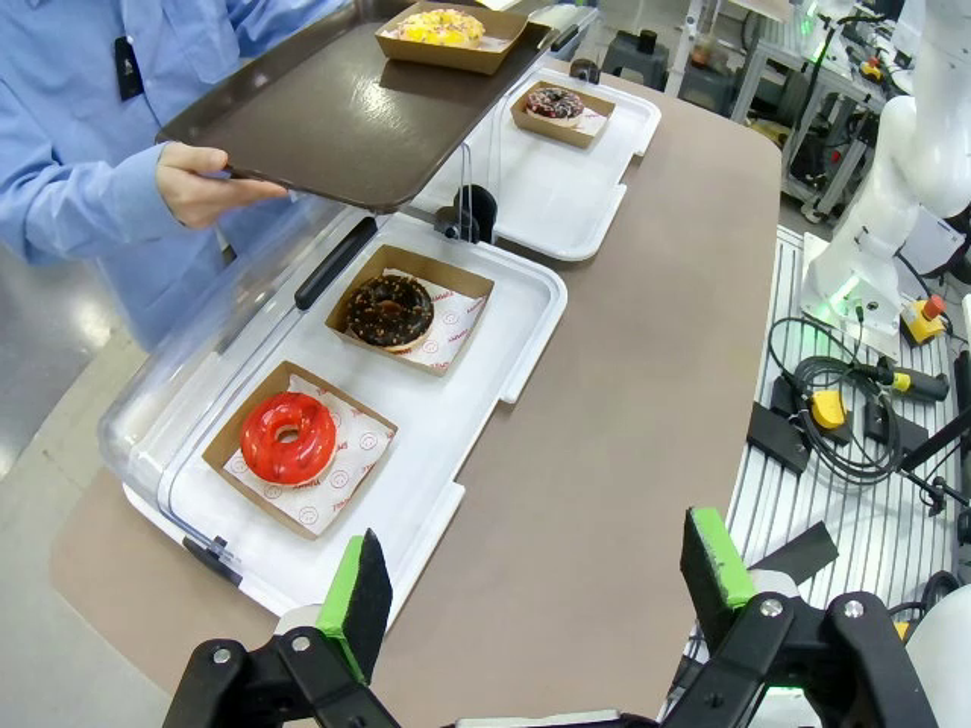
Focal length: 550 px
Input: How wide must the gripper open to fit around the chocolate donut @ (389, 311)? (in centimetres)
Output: 9
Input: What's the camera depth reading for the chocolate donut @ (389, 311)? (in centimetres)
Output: 57
